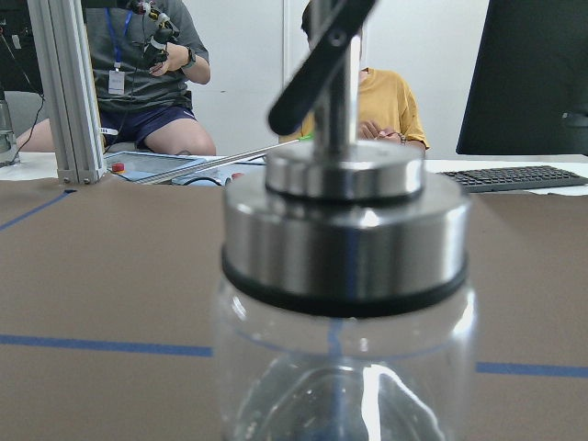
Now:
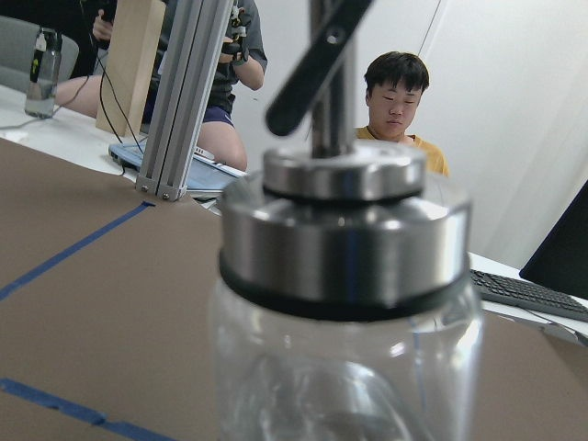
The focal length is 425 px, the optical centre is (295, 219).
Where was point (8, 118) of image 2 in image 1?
out of view
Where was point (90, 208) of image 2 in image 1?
[11, 207]
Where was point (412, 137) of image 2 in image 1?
[366, 70]
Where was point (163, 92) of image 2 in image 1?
[47, 87]
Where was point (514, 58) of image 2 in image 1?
out of view
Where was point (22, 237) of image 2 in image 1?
out of view
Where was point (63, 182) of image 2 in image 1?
out of view
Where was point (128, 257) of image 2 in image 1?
[36, 232]
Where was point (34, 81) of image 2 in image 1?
out of view
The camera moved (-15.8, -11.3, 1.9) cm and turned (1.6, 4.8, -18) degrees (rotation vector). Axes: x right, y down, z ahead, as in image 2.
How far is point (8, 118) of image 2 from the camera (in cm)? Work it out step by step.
In image 1: out of view, so can't triangulate
Depth ≈ 106.4 cm
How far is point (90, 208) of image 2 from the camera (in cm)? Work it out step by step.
In image 1: (11, 207)
Lens distortion: small
With the camera's turn undone = (11, 207) rotated by (-1.6, -4.8, 18) degrees = (-25, 120)
Parallax in x = -25 - 90 = -115 px
Pixels from centre = -25 - 295 = -320 px
Depth = (focal length × move right - pixels from centre × move ahead) / parallax = (425 × (-15.8) - (-320) × 1.9) / (-115) = (-6715 - (-608)) / (-115) = -6107 / (-115) = 53.1 cm
